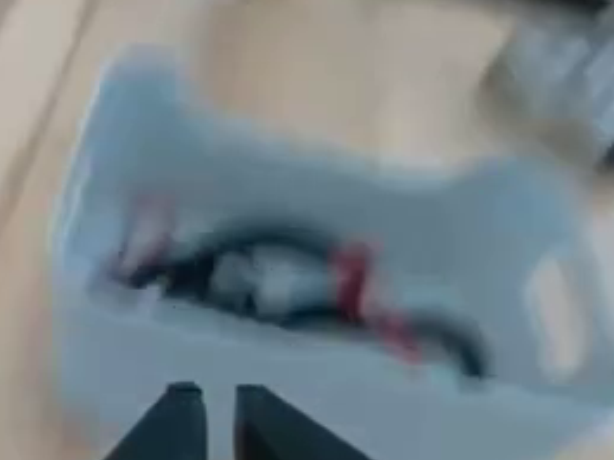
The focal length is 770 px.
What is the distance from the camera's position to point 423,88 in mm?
507

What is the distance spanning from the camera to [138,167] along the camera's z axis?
0.323 metres

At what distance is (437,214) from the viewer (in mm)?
348

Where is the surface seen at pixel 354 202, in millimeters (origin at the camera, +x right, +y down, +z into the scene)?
(19, -11, 342)

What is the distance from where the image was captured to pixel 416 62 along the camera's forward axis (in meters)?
0.526

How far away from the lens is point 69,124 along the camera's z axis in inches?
14.39

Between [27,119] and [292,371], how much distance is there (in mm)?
205

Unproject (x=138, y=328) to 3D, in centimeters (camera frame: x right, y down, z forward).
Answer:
(-4.9, 2.9, 22.1)

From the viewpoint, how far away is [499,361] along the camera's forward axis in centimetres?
32.2

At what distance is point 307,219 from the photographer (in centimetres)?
34.7

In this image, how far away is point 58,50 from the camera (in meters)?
0.405

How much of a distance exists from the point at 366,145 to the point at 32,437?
25.8 cm

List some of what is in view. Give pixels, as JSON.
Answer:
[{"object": "bin", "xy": [328, 411]}]

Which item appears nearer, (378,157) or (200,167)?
(200,167)

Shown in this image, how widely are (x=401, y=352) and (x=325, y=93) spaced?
0.195m

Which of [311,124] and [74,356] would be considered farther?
[311,124]

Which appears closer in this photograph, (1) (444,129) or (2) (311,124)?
(2) (311,124)

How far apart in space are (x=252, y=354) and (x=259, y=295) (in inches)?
3.89
